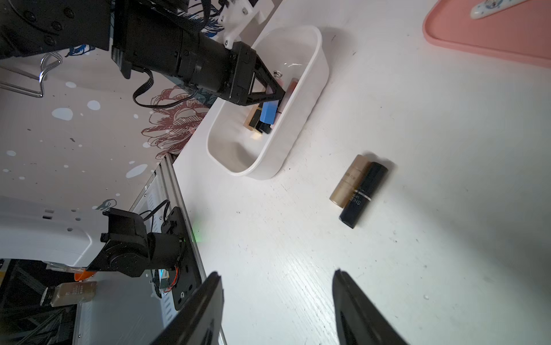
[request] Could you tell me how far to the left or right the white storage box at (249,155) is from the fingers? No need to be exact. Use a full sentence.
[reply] Taken left-right from the claw, the white storage box is located 56 mm to the left.
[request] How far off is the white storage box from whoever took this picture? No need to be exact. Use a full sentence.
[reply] The white storage box sits 383 mm from the camera.
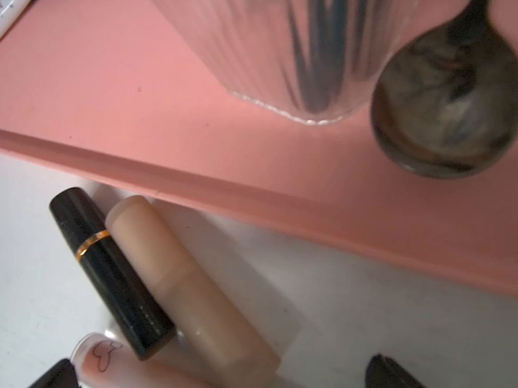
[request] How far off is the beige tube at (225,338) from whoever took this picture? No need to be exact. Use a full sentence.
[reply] The beige tube at (225,338) sits 101 mm from the camera.
